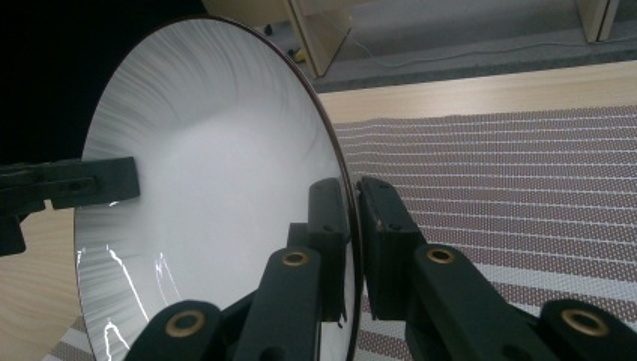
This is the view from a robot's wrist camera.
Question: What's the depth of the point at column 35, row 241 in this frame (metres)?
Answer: 0.408 metres.

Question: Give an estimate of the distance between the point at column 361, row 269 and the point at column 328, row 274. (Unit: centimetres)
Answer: 1.2 centimetres.

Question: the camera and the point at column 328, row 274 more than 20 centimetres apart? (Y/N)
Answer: N.

